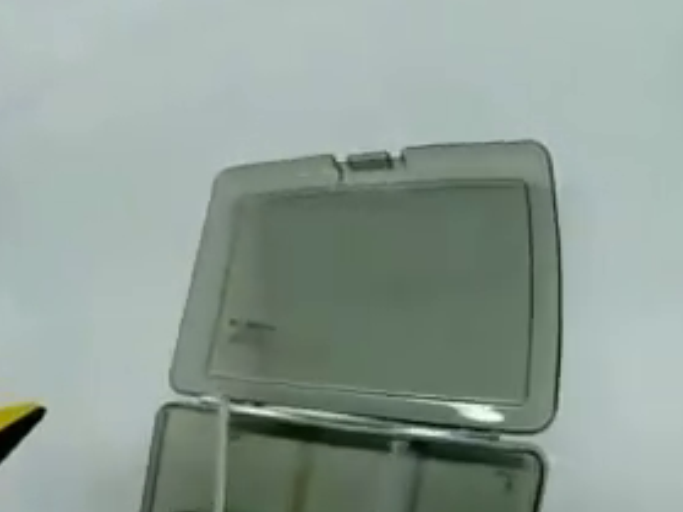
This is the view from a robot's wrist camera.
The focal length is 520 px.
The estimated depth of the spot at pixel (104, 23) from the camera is 0.430 metres.
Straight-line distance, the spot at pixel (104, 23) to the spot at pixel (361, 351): 0.414 metres.
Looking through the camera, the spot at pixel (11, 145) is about 0.424 metres away.
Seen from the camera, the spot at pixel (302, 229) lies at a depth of 0.244 metres.
